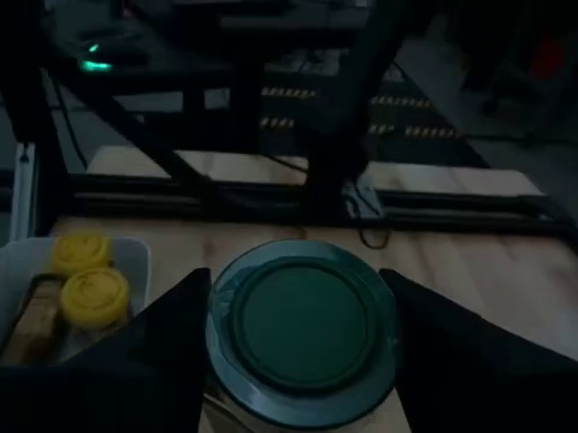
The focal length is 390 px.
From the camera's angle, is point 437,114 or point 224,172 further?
point 437,114

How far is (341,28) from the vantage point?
35.43 inches

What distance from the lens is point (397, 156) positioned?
2444 millimetres

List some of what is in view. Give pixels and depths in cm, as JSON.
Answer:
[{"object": "green-lidded spice jar", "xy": [304, 315], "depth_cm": 8.9}, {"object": "green lid", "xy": [235, 360], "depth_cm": 8.3}]

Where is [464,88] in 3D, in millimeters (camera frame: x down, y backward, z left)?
(-1133, -3571, -1542)

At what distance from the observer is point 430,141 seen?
105.46 inches

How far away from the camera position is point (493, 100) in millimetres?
3323

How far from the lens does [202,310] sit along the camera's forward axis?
0.280ft

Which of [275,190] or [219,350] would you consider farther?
[275,190]

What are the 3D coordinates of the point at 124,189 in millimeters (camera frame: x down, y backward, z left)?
(-39, -546, 235)

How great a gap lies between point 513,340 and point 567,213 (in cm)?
67.5

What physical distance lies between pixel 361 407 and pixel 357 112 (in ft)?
1.367

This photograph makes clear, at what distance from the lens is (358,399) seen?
0.262 feet

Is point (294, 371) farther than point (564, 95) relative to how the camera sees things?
No

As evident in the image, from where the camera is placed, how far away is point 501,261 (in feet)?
1.793

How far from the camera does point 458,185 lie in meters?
0.684

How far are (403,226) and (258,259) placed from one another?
0.501 meters

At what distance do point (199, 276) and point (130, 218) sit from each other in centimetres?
46.4
